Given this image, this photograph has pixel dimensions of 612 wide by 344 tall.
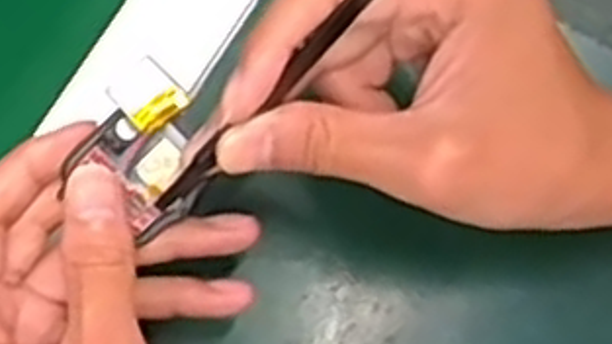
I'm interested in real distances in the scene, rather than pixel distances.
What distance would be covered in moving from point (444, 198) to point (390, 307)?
0.306ft

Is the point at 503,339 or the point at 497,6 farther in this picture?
the point at 503,339

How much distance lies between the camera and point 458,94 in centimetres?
34.0

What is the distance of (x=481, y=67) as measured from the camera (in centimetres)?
33.7

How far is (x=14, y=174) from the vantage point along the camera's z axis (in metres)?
0.356

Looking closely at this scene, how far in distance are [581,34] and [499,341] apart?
11.8 cm

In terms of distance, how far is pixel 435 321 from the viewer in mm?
424

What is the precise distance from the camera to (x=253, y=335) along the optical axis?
420 millimetres

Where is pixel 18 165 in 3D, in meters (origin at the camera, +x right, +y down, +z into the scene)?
(-0.089, -0.002, 0.358)

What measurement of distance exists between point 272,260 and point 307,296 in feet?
0.058

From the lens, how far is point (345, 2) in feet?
1.090

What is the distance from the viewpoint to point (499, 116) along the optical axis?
33.7cm

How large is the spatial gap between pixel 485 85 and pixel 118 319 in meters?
0.125

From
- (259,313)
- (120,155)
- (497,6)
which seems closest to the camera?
(497,6)

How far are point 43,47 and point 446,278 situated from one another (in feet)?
0.565

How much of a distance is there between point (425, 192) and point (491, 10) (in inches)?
2.14

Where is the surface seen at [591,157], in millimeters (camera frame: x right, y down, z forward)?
(83, -4, 354)

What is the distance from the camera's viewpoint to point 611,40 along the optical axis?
450 millimetres

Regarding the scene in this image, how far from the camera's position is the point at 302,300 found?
1.393 ft

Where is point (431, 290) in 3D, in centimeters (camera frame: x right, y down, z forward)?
(4.4, 4.2, 42.6)

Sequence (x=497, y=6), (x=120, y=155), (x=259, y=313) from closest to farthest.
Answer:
(x=497, y=6)
(x=120, y=155)
(x=259, y=313)

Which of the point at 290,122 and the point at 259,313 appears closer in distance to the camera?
the point at 290,122
